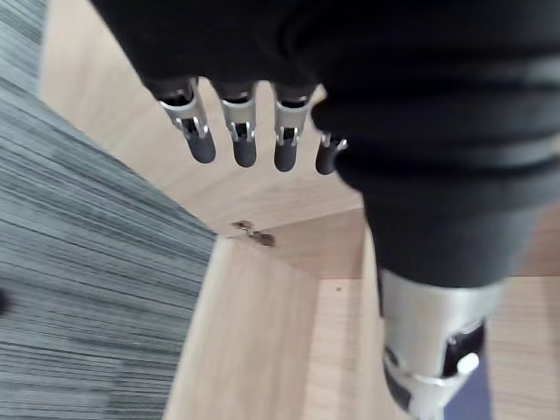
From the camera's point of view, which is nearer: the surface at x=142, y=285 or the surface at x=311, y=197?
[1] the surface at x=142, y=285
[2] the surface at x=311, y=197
[2] the surface at x=311, y=197

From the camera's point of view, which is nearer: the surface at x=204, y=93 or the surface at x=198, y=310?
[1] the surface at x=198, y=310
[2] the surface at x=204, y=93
[2] the surface at x=204, y=93

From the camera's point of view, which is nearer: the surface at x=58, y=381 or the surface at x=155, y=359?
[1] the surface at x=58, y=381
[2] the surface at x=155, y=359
[1] the surface at x=58, y=381

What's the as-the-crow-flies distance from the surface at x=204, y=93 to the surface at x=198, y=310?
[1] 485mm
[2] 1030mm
[1] 485mm

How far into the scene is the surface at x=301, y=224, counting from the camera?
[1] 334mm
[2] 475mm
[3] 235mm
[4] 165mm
[2] 475mm

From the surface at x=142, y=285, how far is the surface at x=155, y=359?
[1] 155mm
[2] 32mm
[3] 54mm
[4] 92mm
[1] 155mm

